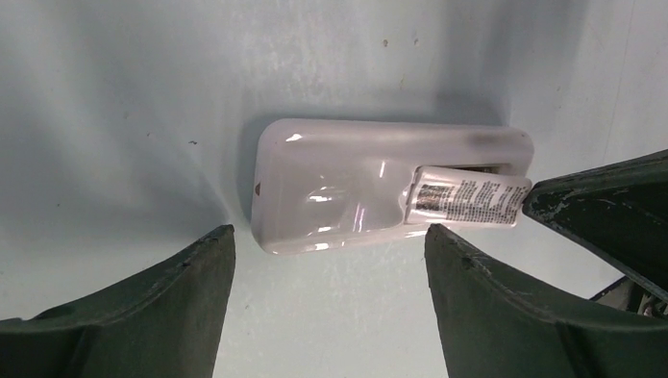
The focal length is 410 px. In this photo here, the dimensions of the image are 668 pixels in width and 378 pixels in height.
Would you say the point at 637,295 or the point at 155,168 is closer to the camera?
the point at 155,168

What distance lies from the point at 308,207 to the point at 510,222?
9.5 cm

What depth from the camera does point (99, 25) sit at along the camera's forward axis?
0.110m

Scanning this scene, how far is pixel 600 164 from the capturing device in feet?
0.851

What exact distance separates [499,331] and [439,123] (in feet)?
0.375

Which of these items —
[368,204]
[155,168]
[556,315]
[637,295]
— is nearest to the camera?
[556,315]

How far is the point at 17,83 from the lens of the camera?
4.18 inches

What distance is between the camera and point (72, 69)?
0.364 feet

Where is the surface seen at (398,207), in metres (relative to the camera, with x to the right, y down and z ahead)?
(0.025, 0.007, 0.158)

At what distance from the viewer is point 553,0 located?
185 millimetres

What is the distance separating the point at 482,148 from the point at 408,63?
0.156 feet

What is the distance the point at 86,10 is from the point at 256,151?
6.4cm

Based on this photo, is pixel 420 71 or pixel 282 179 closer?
pixel 282 179

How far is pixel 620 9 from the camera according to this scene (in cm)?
21.1

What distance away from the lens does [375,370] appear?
232mm

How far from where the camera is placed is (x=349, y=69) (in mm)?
151

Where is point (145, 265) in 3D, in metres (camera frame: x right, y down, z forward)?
(-0.065, 0.027, 0.143)

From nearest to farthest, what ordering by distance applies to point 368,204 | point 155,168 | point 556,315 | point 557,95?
point 556,315 < point 155,168 < point 368,204 < point 557,95

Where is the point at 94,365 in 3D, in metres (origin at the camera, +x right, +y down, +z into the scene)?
(-0.036, 0.027, 0.063)

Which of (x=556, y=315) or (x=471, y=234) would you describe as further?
(x=471, y=234)

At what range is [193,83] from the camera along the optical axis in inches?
5.00

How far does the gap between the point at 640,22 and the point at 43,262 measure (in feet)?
0.977

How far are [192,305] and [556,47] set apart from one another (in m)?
0.198
